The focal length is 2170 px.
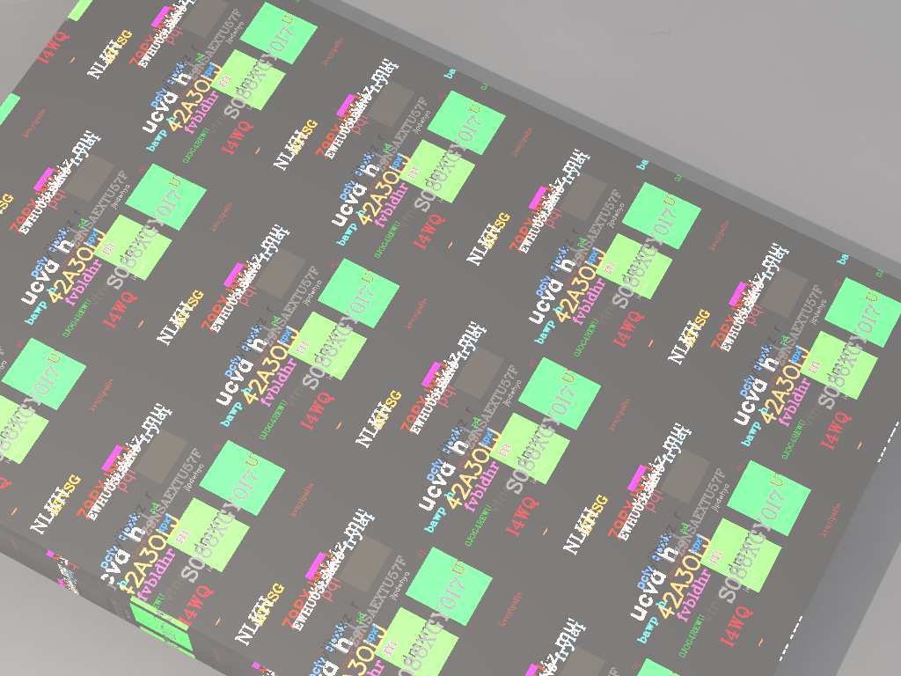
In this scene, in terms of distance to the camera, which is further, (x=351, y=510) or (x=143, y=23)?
(x=143, y=23)

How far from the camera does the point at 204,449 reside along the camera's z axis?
54.0 cm

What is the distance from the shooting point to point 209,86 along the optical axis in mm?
585

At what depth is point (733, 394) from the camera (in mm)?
548

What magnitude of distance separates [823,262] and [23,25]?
0.236 metres

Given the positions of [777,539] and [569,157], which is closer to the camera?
[777,539]

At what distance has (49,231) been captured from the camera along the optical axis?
1.855ft

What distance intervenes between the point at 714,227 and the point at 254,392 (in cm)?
12.8

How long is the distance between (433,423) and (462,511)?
0.025m

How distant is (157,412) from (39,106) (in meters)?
0.096

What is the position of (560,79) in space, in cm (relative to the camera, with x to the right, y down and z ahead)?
(3.1, -7.3, 61.5)

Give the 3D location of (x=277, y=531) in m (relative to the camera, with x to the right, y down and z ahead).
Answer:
(-0.042, 0.047, 0.531)

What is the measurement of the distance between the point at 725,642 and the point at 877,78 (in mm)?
184

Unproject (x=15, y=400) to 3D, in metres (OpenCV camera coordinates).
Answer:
(-0.109, 0.016, 0.545)

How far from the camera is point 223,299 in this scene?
1.829ft

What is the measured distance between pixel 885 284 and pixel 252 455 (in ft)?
0.554

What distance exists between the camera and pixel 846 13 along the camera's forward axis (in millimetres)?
626

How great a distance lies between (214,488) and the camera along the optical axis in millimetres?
535

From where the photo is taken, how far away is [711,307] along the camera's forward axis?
55.9 cm

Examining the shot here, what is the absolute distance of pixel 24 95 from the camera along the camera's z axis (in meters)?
0.583

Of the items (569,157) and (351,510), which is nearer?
(351,510)
